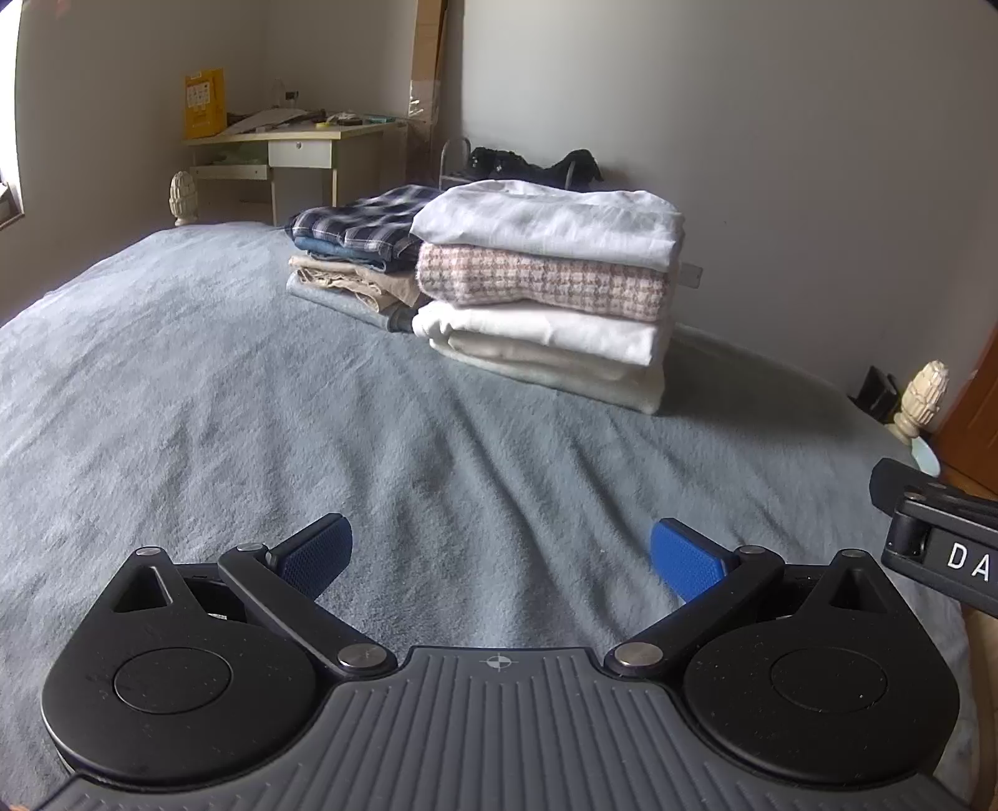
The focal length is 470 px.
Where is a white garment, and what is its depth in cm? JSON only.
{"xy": [615, 339], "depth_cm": 46.8}
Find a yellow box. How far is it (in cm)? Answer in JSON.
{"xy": [206, 88], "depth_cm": 118.2}
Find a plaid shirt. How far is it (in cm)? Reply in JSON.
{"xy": [372, 223], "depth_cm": 59.2}
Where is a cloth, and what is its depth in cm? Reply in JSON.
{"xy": [459, 274], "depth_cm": 49.6}
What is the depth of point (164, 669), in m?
0.046
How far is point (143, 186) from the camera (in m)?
1.256
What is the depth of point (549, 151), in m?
1.544
